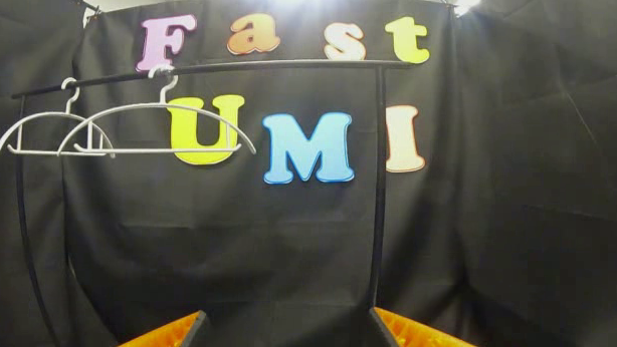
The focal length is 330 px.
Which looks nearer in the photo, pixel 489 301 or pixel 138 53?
pixel 489 301

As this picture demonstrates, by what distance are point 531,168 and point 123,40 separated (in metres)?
1.695

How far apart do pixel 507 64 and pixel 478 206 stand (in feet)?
1.807

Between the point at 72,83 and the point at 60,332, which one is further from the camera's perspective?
the point at 60,332

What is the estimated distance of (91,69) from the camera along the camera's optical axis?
3.818ft

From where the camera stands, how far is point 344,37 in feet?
4.165

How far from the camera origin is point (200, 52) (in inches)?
47.95

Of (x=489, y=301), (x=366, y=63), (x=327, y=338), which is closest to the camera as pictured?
(x=366, y=63)

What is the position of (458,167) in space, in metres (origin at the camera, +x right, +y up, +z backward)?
(0.590, 0.024, -1.164)

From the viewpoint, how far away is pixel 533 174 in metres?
0.738

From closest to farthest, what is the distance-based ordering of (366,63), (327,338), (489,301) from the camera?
(366,63), (489,301), (327,338)

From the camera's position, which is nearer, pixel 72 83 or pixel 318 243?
pixel 72 83

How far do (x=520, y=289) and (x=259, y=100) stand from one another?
1186 mm

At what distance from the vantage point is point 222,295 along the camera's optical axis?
1.100m

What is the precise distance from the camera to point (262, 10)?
1251mm

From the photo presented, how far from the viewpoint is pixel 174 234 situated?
112.6 centimetres

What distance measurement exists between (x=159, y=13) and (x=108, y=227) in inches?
44.15

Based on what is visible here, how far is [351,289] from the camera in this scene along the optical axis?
1129 millimetres

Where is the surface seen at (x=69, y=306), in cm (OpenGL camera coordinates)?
(-99.4, -64.6, -96.1)

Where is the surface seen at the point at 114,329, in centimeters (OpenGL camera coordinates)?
(-82.3, -77.1, -103.8)

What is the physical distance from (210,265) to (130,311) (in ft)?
1.456

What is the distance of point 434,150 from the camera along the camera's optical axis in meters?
1.218

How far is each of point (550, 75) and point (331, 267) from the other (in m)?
1.026
